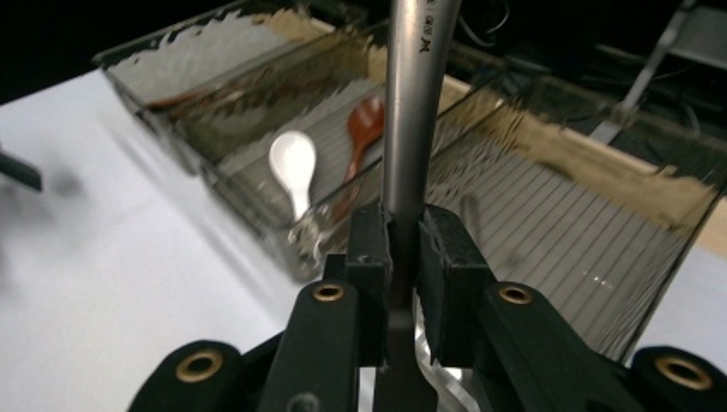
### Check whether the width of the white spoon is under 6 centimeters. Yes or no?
yes

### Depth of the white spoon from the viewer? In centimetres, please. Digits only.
36.0

